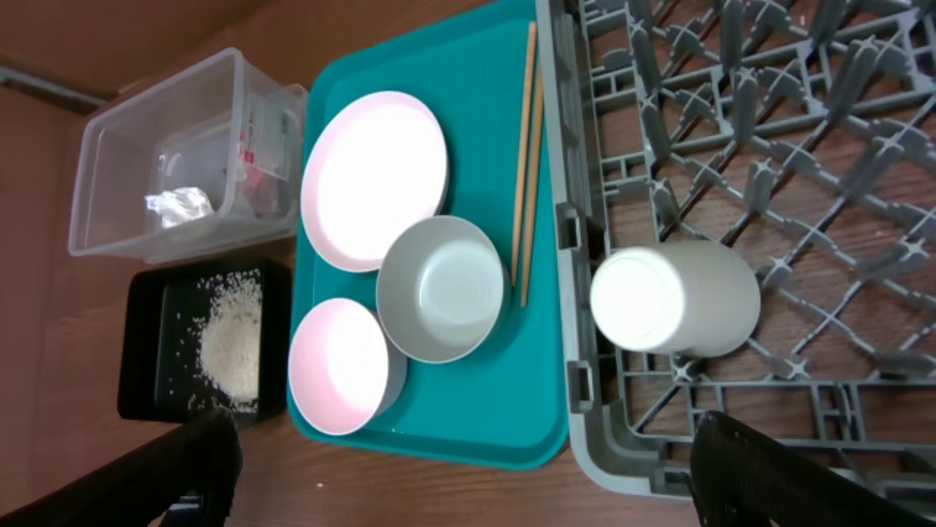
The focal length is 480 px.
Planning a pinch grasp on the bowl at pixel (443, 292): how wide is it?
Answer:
It's about 12 cm across.
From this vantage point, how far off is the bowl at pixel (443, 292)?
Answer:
43 cm, roughly.
